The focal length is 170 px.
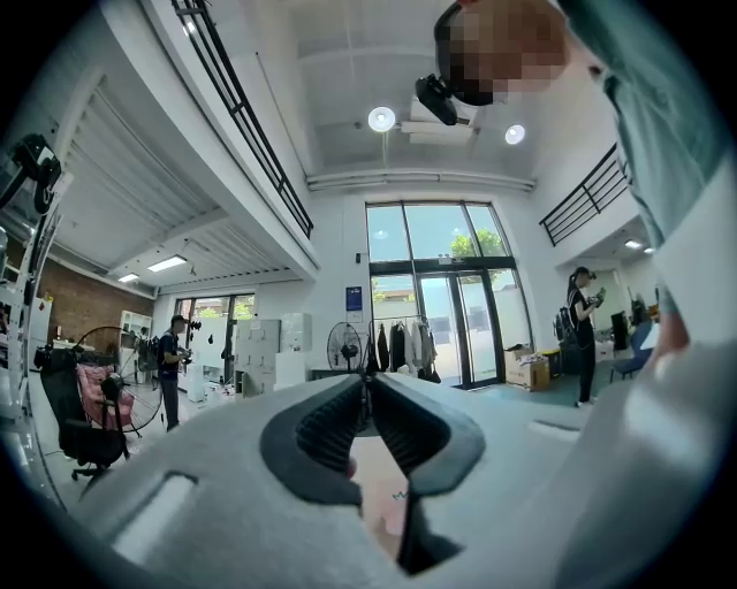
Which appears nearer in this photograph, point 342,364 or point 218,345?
point 342,364

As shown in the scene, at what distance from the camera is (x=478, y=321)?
323.8 centimetres

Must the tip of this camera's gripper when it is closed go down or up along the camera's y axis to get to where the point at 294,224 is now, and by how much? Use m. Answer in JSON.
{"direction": "up", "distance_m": 0.999}

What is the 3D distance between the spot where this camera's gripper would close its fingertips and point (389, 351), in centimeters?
275.5

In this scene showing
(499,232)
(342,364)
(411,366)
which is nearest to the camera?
(411,366)

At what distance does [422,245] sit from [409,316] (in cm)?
165.8

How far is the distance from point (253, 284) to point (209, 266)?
104.4 cm

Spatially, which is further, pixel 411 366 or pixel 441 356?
pixel 441 356

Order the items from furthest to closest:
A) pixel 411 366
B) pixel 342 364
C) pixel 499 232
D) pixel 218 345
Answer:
1. pixel 499 232
2. pixel 218 345
3. pixel 342 364
4. pixel 411 366

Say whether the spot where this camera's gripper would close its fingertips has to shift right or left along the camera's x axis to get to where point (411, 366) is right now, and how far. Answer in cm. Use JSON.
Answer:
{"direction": "right", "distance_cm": 67.0}

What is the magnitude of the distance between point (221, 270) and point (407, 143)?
5329mm

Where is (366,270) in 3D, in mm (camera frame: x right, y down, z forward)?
(-26, -412, 3372)

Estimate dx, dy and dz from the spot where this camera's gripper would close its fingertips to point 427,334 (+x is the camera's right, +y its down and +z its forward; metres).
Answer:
(0.954, 0.632, 2.559)

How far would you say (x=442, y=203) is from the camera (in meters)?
4.041

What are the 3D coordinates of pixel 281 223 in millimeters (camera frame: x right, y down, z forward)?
(-1133, -895, 2051)

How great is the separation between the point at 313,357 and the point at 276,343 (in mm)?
693

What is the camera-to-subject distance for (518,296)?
10.829ft

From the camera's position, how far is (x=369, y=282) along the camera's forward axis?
10.815 ft

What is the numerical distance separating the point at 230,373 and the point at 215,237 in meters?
3.074

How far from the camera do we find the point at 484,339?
3.126 metres

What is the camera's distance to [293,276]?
11.021 feet

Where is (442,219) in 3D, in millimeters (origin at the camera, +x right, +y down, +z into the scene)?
(1861, -1817, 3942)

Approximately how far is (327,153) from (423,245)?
11.292ft

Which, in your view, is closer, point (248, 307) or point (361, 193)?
point (248, 307)

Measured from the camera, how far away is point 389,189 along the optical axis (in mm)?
3874

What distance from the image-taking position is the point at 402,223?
3928mm

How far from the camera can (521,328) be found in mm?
3096
